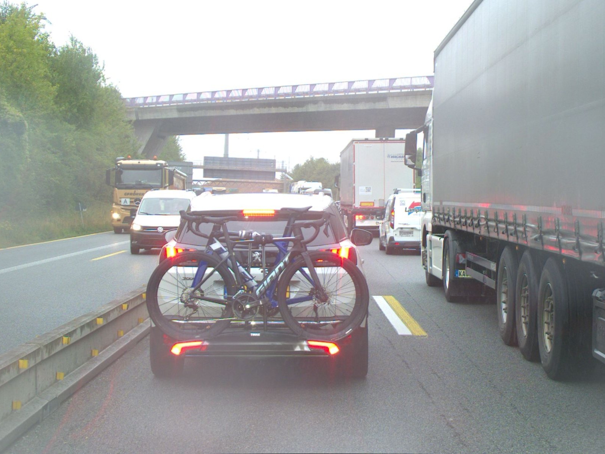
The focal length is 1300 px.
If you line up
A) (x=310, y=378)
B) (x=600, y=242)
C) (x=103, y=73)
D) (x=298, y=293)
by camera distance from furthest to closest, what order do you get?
1. (x=103, y=73)
2. (x=298, y=293)
3. (x=310, y=378)
4. (x=600, y=242)

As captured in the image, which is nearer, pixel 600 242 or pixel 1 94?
pixel 600 242

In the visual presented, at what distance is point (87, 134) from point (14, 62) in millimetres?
8271

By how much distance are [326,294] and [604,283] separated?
7.29 feet

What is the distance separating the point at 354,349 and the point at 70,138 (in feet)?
202

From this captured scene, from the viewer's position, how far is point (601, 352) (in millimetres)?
7897

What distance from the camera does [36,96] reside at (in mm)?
62540

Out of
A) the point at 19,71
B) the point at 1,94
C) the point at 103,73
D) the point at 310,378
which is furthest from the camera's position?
the point at 103,73

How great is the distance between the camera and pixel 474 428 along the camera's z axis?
875 cm

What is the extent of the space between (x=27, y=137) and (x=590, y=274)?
48.0 m

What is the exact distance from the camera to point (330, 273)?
1011 cm

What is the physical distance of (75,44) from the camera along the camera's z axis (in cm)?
7959

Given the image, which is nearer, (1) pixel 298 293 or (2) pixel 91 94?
(1) pixel 298 293

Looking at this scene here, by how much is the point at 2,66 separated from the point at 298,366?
50272 mm

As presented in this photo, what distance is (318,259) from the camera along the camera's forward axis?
31.6 feet

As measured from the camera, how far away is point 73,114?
69.7 m

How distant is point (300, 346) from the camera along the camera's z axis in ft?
30.7

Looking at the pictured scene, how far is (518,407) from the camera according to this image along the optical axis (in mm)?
9654

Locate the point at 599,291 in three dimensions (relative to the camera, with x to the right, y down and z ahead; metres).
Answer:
(1.83, 0.40, 7.94)

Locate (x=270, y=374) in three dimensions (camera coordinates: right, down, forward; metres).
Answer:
(-0.23, 1.07, 9.45)

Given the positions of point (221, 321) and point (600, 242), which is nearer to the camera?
point (600, 242)

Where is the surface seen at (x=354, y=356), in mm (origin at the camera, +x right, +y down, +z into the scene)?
(381, 942, 9496)

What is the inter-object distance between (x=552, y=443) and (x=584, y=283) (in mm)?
1031
